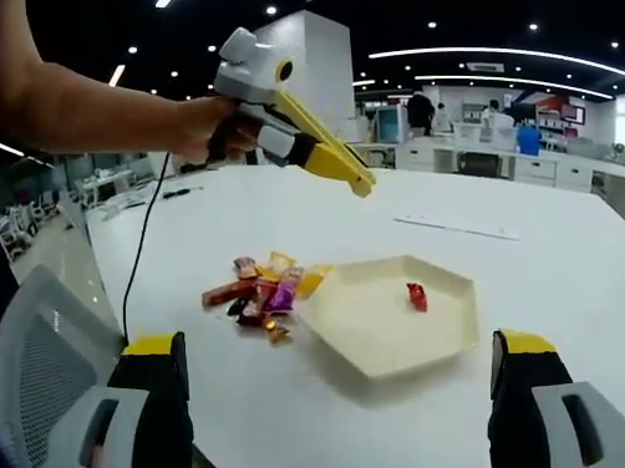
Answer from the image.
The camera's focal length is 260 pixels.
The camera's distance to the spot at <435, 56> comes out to 4.30 m.
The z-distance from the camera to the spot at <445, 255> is 0.42 m.
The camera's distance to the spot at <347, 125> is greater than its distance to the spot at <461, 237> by 2.25 m.
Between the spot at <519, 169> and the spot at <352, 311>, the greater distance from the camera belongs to the spot at <519, 169>.
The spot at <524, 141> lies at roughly 1.67 m from the camera.
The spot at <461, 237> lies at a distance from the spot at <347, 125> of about 2.56 m.
